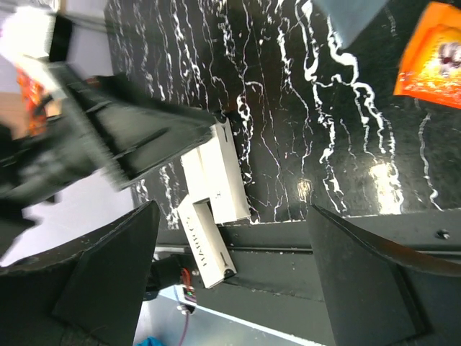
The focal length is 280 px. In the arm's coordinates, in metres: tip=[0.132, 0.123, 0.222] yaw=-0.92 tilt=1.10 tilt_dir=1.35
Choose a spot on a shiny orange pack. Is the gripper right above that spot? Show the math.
Shiny orange pack: at (429, 72)
Where the gripper would land: (397, 177)
Error right in the image ≈ 0.031 m
Error up in the image ≈ 0.092 m
Image right, in the arm's axes = (cos(yaw), sin(yaw)) = (cos(-0.92), sin(-0.92)) = (0.606, -0.796)
Image up, in the arm's axes = (-sin(yaw), cos(yaw)) = (0.796, 0.606)
Move = error right × image right + error up × image up = 0.031 × (0.606, -0.796) + 0.092 × (0.796, 0.606) = (0.092, 0.031) m
Goal = tip + move = (0.132, 0.123) + (0.092, 0.031) = (0.224, 0.154) m
Length of the move = √(0.092² + 0.031²) = 0.097 m
Lined up (within 0.02 m)? 0.097 ≥ 0.02, so no
